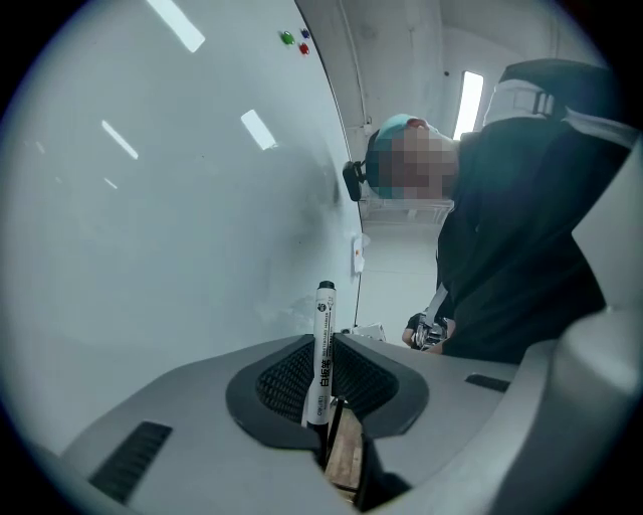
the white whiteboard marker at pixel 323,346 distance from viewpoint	4.1 in
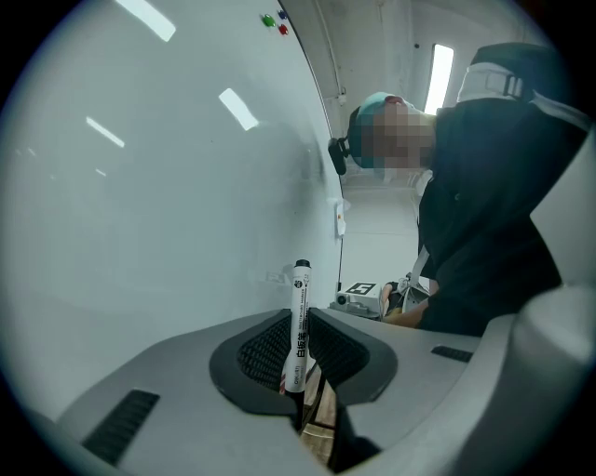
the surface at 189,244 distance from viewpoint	2.9 in
